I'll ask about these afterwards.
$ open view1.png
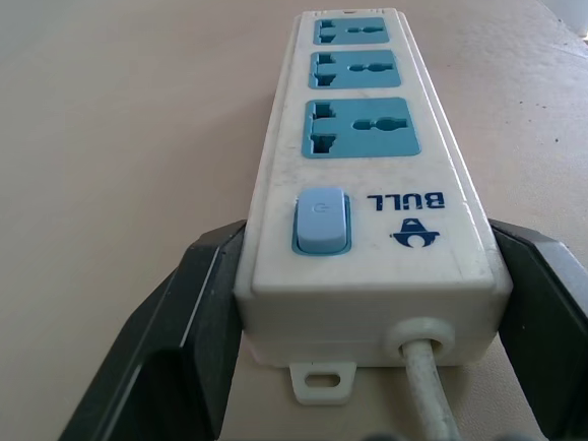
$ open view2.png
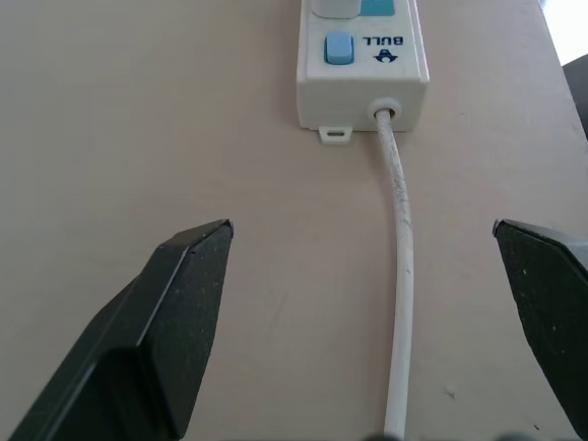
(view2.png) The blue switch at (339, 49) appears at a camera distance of seventeen centimetres.
